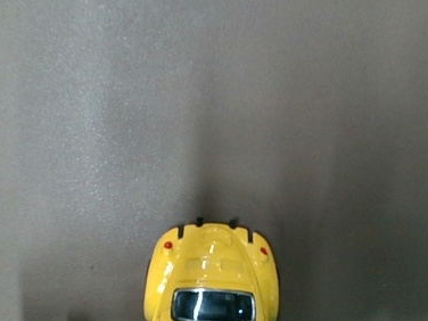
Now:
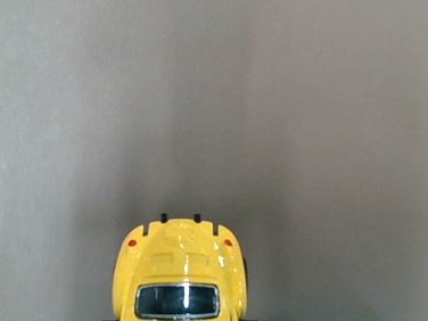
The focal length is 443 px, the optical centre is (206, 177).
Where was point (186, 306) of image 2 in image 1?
moved
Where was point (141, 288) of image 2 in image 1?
moved
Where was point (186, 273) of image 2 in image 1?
moved
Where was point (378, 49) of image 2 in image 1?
out of view
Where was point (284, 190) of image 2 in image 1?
[390, 204]
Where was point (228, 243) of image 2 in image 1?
moved
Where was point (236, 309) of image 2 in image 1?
moved
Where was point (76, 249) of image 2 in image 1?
[23, 307]
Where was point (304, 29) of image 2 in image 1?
out of view
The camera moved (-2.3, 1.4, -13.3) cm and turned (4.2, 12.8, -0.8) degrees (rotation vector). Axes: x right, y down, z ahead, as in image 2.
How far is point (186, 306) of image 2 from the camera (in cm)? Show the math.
Same point in image 1: it moved, so can't triangulate
Estimated depth ≈ 13.4 cm
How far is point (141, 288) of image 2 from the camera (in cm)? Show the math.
Same point in image 1: it moved, so can't triangulate
Estimated depth ≈ 13.8 cm
